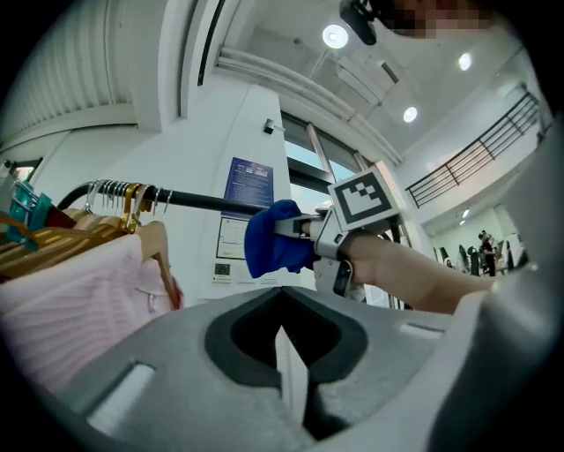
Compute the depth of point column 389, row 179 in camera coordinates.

310.9 cm

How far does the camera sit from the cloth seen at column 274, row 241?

23.1 cm

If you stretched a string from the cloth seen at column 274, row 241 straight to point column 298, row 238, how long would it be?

4.7 cm

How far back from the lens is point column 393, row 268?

11.8 cm

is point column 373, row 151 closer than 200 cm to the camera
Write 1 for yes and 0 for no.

0

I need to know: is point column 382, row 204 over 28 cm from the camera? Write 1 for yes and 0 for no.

0

